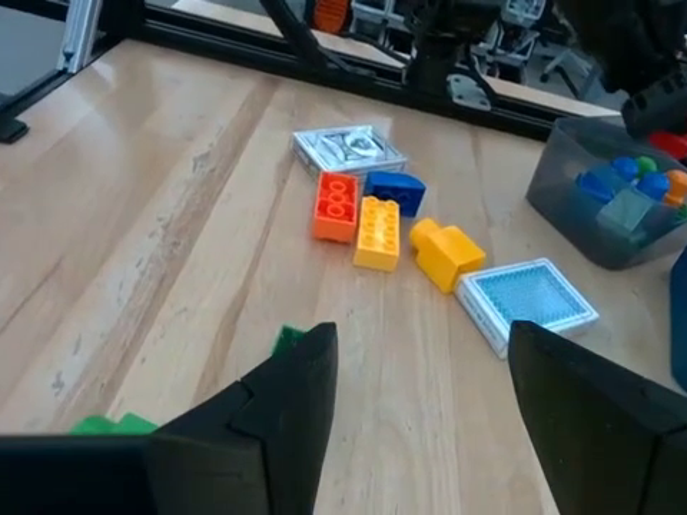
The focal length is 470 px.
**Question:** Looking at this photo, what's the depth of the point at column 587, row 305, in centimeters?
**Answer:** 33.9 centimeters

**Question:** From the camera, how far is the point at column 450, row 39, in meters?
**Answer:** 0.524 meters

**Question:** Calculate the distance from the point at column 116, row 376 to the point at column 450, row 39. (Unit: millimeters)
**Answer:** 479 millimeters

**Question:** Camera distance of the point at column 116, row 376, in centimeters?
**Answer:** 25.7 centimeters

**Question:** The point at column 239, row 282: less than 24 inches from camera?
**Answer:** yes

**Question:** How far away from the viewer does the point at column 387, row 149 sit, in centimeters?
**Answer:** 44.8 centimeters

